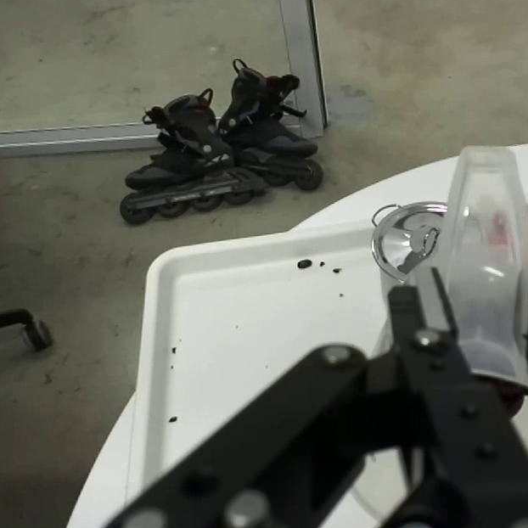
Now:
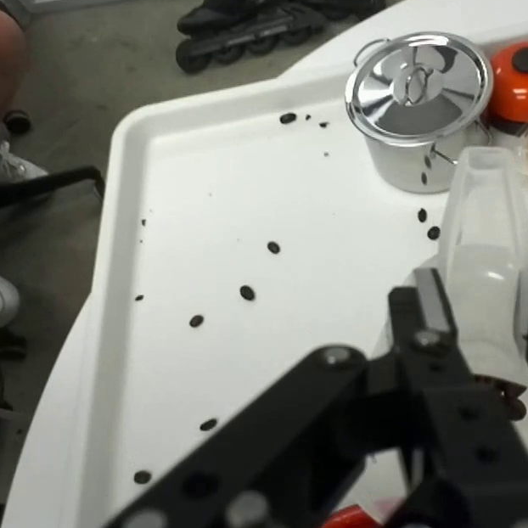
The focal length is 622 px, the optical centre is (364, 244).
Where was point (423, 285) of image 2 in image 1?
on the gripper
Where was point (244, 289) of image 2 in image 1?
hidden
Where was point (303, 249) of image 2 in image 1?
hidden
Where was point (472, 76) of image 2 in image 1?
hidden
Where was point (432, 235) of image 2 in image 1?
hidden
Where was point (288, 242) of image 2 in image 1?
hidden
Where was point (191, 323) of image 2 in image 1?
hidden
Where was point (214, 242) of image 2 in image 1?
[242, 368]
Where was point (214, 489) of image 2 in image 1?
on the gripper
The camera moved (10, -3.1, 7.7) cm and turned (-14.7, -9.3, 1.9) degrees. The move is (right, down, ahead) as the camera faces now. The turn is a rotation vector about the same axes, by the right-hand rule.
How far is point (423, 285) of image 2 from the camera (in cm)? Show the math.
Same point in image 1: it moves with the camera, so can't triangulate
Depth by eye ~ 15.8 cm
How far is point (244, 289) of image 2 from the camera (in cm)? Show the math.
Same point in image 1: hidden, so can't triangulate
Depth by eye ~ 44.7 cm
